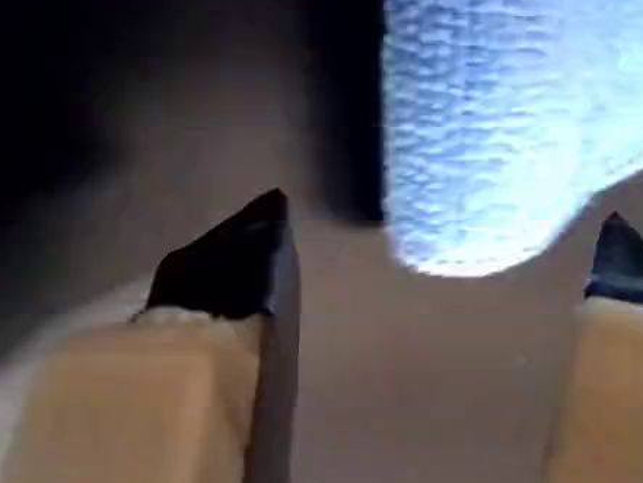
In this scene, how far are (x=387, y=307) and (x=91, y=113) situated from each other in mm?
84

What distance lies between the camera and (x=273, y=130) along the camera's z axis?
0.515 feet

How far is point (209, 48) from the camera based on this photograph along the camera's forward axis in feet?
0.479

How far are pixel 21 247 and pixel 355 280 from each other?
74 mm

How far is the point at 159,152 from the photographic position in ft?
0.486

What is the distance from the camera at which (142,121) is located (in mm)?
145

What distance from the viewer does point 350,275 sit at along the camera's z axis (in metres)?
0.178

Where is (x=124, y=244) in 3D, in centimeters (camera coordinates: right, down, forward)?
(-3.9, 0.1, 15.1)

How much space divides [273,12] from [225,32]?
0.034 ft

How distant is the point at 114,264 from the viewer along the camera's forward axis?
0.495 feet

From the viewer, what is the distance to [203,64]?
14.6 cm

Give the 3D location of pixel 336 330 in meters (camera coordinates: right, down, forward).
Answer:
(0.004, 0.022, 0.181)

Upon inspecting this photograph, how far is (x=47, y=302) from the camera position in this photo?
0.484 ft

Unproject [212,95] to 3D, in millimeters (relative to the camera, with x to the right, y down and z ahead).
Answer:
(-21, -28, 149)

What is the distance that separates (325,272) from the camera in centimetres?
17.5
